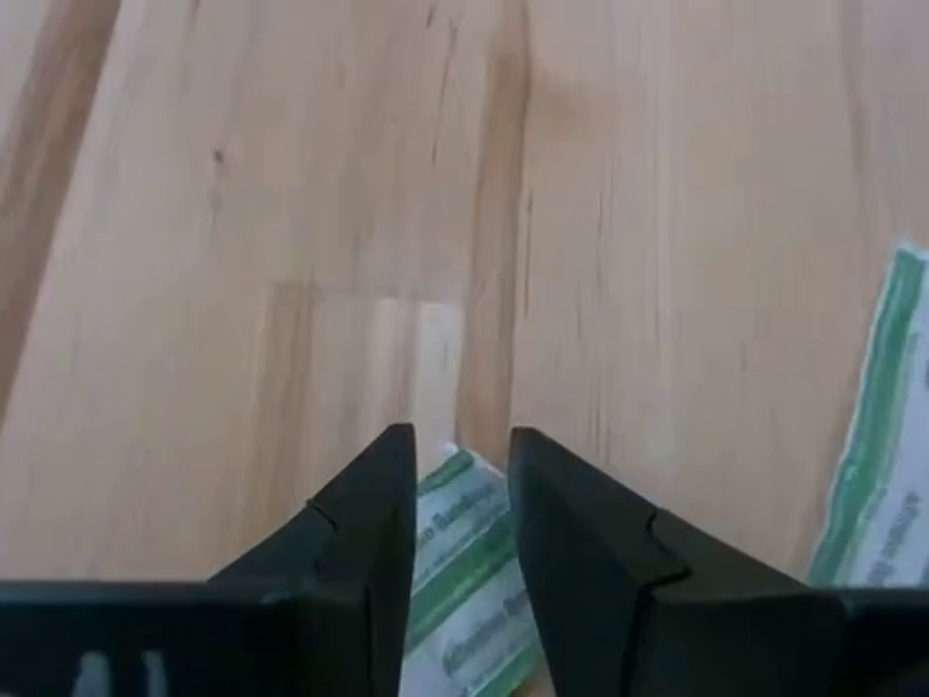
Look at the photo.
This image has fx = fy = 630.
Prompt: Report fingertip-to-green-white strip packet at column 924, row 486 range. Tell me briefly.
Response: Roughly 10.7 cm.

